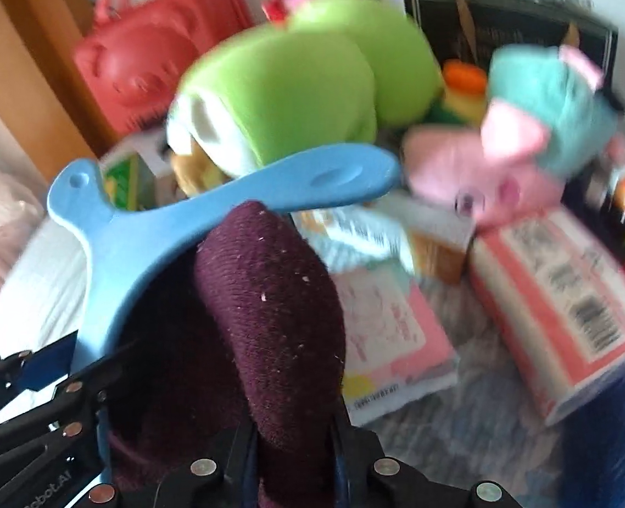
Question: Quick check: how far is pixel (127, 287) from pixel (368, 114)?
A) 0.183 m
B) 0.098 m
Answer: A) 0.183 m

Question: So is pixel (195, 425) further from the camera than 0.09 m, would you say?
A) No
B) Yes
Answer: B) Yes

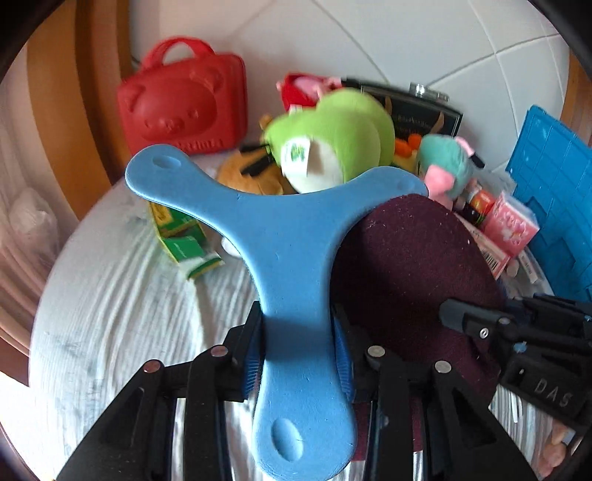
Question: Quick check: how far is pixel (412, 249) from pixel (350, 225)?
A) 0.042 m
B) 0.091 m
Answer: A) 0.042 m

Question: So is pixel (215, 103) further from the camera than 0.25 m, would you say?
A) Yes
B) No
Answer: A) Yes

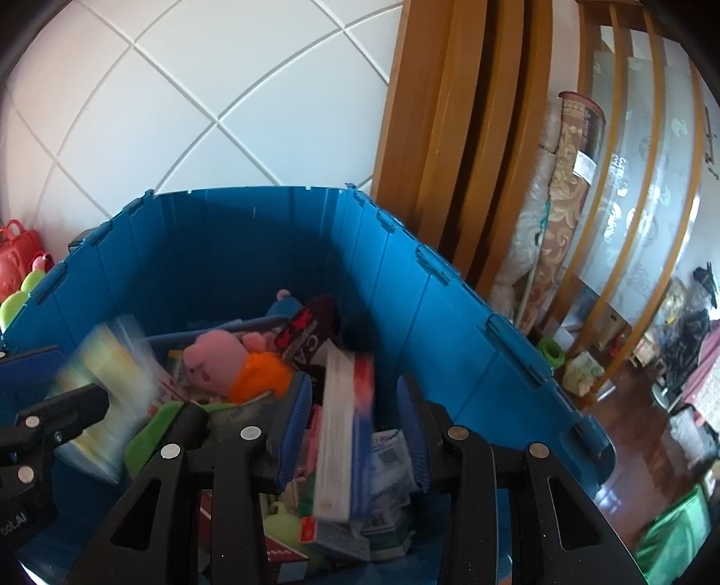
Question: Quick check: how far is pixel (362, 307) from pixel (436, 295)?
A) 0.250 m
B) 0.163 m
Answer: B) 0.163 m

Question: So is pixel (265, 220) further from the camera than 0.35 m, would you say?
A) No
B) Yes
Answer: B) Yes

